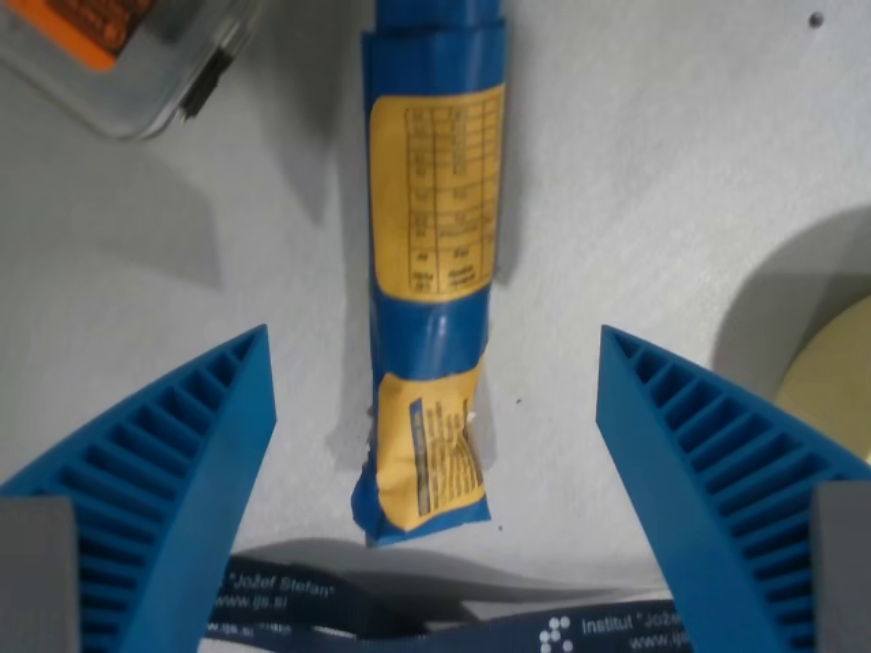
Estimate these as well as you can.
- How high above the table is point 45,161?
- 0.0 inches
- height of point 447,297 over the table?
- 1.4 inches
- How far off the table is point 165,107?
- 0.9 inches
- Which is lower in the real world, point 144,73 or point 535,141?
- Point 535,141
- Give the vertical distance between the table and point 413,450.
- 1.3 inches
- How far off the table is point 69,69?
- 1.2 inches
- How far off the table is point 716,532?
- 5.5 inches
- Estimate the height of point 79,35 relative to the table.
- 1.2 inches
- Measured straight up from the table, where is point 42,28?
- 1.4 inches
